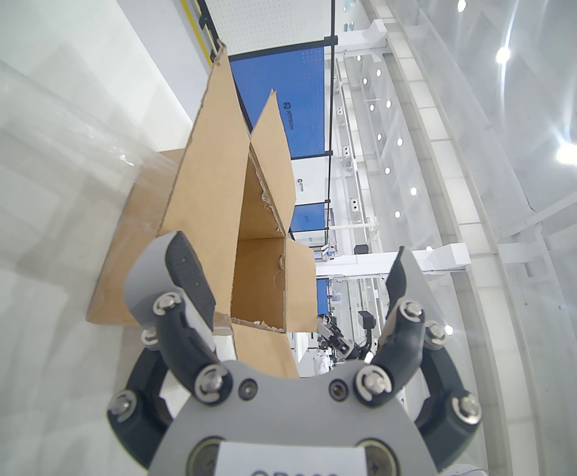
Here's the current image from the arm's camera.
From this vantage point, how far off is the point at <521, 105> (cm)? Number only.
385.6
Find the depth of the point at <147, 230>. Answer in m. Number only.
0.258
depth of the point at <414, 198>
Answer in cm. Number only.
704.4
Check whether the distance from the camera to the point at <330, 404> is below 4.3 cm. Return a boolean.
false
